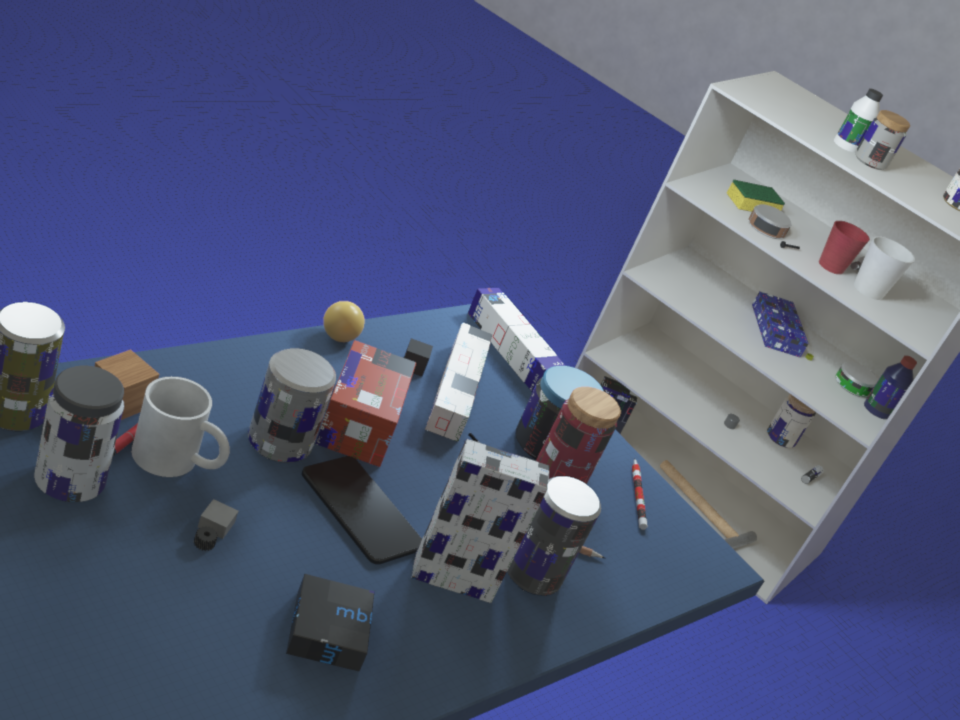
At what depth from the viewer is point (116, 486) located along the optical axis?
126.5 cm

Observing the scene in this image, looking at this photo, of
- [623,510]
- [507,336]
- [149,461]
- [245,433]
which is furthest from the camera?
[507,336]

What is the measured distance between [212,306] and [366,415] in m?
1.632

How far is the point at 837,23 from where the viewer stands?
4.430m

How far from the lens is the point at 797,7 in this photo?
14.777 ft

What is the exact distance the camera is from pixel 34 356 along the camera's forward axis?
122.3 centimetres

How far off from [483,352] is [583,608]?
400 millimetres

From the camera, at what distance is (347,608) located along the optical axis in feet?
3.935

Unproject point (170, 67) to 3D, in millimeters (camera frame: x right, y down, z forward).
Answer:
(-961, -908, 3860)

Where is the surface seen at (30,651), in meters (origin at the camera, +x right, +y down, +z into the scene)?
(-0.388, 0.252, 1.075)

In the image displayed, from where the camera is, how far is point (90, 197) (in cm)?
312.7

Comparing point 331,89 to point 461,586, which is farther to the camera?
point 331,89

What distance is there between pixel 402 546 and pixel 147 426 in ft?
0.963

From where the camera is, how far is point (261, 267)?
313.6cm

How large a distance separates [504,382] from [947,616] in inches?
69.61

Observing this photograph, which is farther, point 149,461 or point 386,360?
point 386,360

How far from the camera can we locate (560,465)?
1.452 meters
